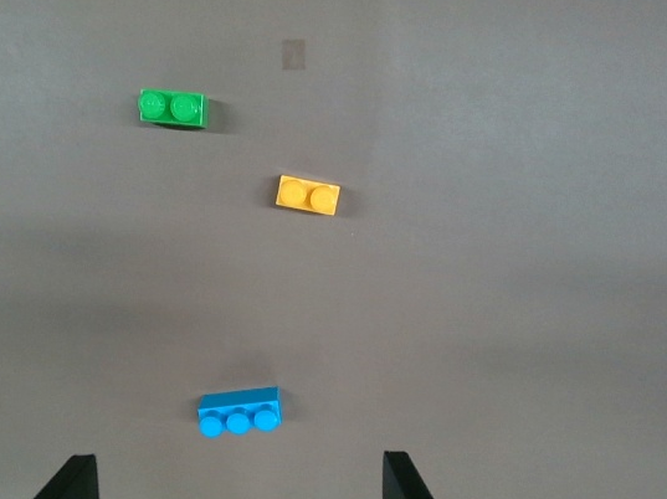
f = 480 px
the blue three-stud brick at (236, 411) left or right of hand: left
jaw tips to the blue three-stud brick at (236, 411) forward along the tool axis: 38.2 centimetres
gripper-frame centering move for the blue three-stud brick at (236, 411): left by 3.3 centimetres / down by 12.4 centimetres
